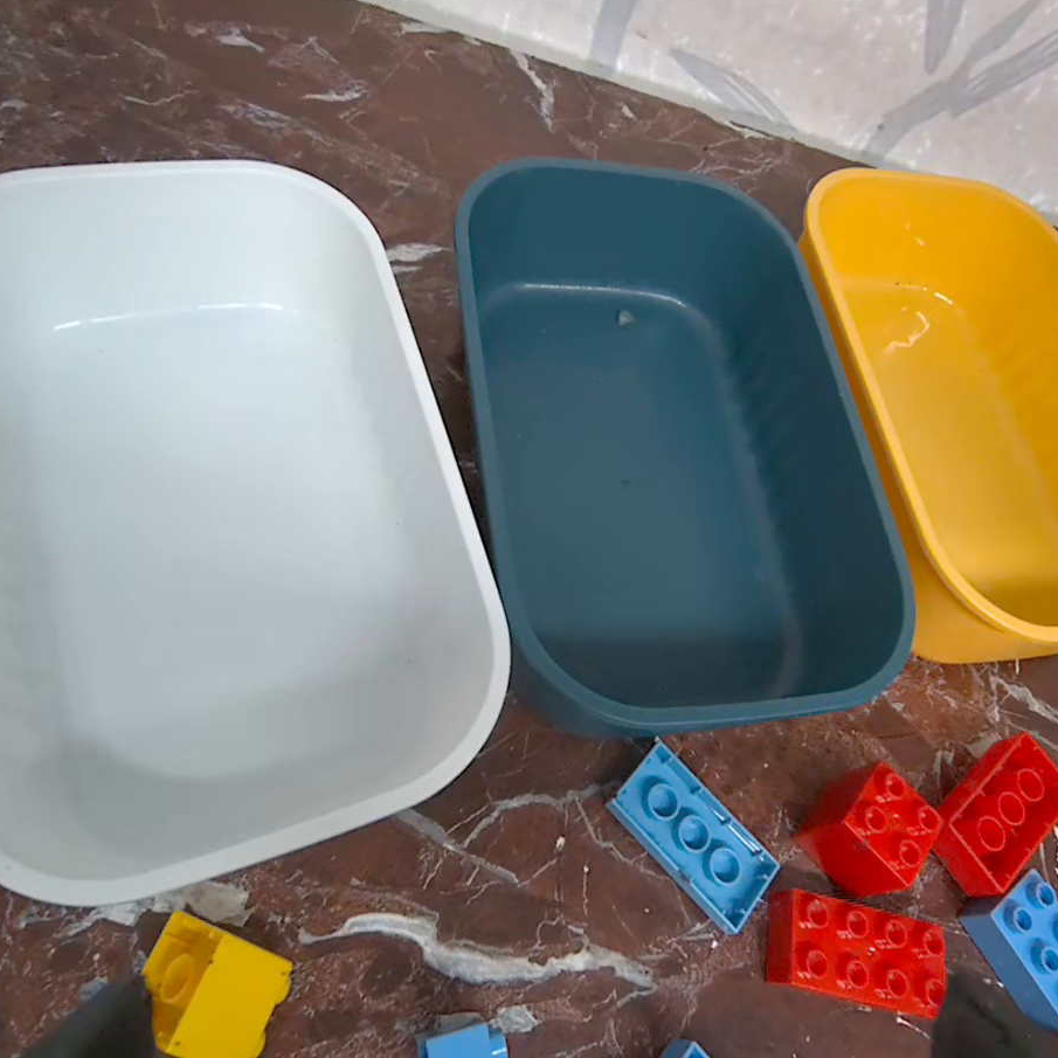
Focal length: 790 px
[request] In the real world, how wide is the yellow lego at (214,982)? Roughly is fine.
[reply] 4 cm
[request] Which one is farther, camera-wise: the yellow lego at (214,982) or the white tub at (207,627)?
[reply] the white tub
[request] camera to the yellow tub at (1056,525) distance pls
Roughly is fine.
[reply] 42 cm
